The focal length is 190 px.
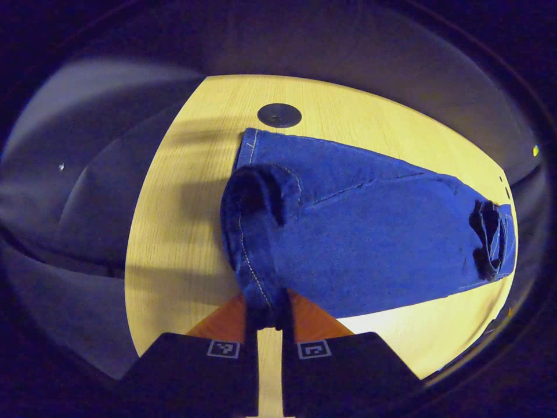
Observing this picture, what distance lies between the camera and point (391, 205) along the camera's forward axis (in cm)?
17.2

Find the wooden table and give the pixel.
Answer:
[170, 232]

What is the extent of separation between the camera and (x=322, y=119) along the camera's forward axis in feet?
0.694

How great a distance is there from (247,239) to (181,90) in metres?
0.288

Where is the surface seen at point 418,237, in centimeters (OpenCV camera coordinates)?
(15.7, 3.5, 16.3)

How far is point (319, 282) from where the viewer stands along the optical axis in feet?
0.473

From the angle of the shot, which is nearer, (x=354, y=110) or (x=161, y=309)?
(x=161, y=309)

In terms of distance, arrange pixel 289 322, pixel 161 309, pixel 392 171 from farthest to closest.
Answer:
pixel 392 171
pixel 161 309
pixel 289 322

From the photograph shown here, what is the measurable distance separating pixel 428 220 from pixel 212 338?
0.808 feet

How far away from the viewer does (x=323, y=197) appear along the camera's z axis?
0.557ft

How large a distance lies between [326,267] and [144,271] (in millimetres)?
176

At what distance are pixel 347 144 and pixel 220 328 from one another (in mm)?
235

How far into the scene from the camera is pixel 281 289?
0.449 feet

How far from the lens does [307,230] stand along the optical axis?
16.0 cm

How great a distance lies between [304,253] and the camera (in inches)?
6.02

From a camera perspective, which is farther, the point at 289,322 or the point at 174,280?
the point at 174,280

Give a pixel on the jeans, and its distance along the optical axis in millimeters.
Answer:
[363, 243], 157 millimeters

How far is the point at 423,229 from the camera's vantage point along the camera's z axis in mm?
167

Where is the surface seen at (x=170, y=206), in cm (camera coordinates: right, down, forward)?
(-10.9, -0.3, 16.6)
